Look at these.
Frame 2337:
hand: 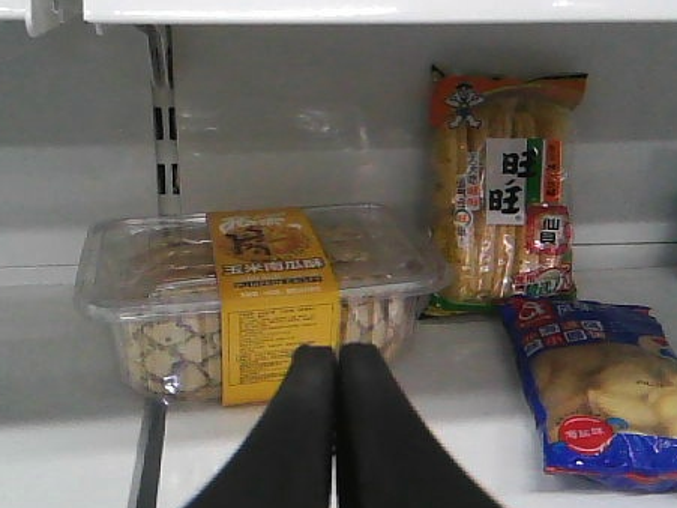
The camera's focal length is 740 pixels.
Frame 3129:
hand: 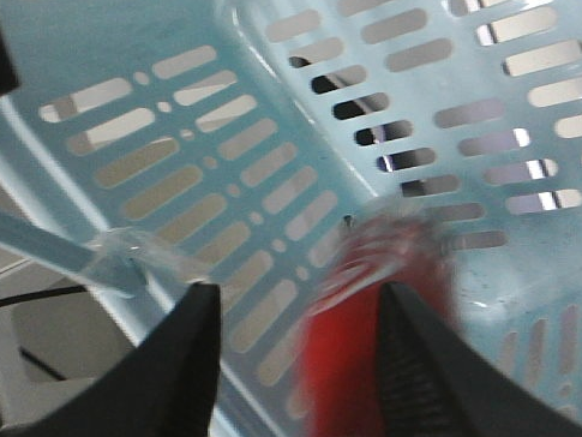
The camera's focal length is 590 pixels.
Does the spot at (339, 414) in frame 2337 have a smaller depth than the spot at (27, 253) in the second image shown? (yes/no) yes
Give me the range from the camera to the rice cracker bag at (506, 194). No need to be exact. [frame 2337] approximately 604 mm
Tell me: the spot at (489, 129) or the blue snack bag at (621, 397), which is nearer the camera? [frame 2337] the blue snack bag at (621, 397)
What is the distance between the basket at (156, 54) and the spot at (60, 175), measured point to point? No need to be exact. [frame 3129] approximately 96 mm
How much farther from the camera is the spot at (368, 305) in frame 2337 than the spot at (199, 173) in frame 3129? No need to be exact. 170 mm
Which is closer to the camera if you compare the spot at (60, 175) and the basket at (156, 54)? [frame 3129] the spot at (60, 175)
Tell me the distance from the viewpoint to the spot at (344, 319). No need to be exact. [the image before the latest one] approximately 472 mm
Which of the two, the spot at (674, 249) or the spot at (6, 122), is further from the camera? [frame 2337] the spot at (674, 249)
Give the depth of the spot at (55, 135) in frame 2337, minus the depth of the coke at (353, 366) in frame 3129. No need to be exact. 452 mm
